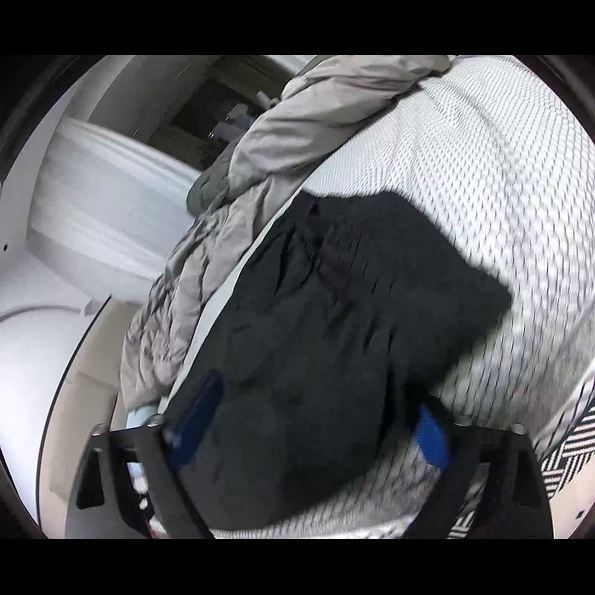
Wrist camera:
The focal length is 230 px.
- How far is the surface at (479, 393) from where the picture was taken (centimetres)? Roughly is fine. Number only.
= 8
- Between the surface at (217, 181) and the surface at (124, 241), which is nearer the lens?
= surface at (217, 181)
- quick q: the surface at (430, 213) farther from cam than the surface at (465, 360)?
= yes
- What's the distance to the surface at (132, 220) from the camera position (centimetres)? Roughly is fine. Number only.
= 168
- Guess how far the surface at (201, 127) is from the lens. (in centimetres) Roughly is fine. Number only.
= 296
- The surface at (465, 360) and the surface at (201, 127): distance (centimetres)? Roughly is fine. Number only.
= 493
